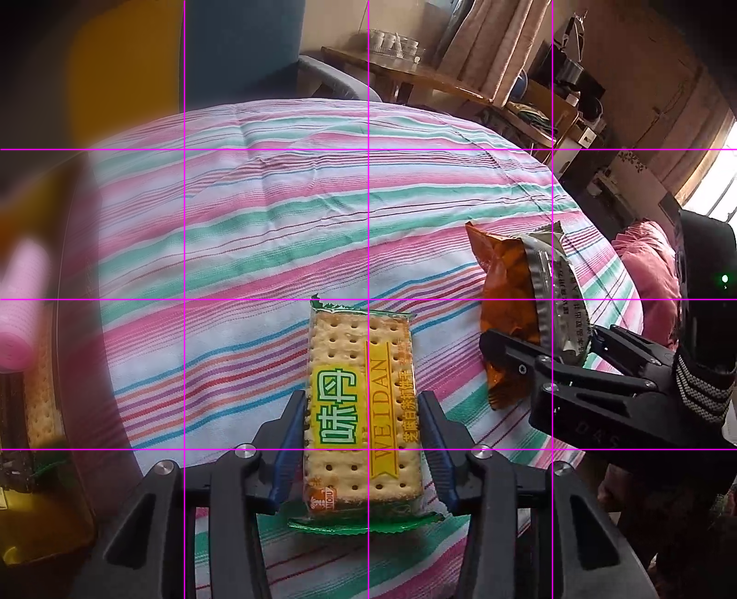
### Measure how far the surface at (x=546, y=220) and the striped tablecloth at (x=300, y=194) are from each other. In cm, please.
32.0 cm.

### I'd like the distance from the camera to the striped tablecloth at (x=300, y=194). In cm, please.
20.5 cm.

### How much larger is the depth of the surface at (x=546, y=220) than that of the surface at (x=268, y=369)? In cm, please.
17.8 cm.

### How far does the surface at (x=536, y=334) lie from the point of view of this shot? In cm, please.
13.9 cm.

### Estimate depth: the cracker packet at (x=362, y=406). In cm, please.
10.9 cm.

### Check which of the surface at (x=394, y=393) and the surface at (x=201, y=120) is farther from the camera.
The surface at (x=201, y=120).

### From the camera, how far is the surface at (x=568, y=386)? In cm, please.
9.4 cm.

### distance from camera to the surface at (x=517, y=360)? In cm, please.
13.0 cm.

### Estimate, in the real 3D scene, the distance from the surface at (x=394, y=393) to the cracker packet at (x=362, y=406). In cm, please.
1.5 cm.

